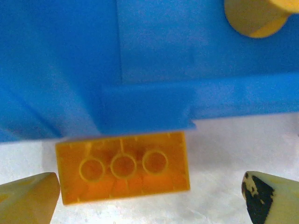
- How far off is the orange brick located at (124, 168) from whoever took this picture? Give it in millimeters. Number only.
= 93
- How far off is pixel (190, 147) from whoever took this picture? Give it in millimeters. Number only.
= 113
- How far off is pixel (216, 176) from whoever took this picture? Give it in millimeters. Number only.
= 114
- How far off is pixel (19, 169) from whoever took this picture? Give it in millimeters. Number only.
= 112
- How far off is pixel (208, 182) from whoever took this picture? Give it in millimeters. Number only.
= 114
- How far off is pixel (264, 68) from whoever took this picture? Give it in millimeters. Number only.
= 110
